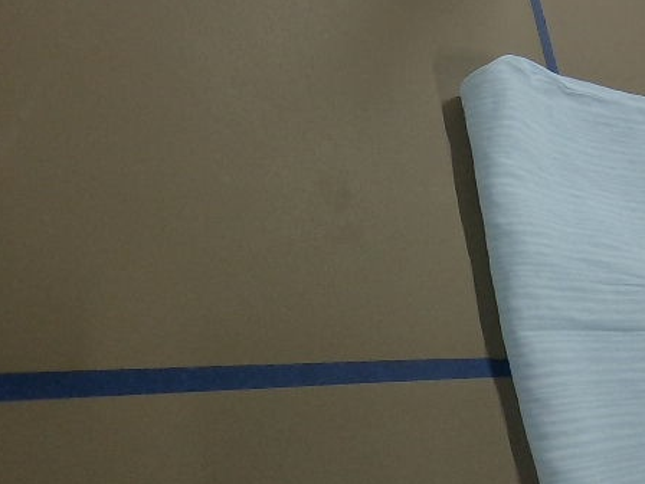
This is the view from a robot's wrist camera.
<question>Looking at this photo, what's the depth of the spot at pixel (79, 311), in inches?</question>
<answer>11 in</answer>
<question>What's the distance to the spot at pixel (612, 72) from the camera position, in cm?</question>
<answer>47 cm</answer>
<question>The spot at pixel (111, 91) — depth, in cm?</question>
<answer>30 cm</answer>
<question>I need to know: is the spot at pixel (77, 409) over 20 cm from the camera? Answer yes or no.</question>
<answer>yes</answer>
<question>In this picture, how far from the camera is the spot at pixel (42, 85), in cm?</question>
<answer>29 cm</answer>
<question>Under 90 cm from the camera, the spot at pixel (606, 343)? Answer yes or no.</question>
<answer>yes</answer>
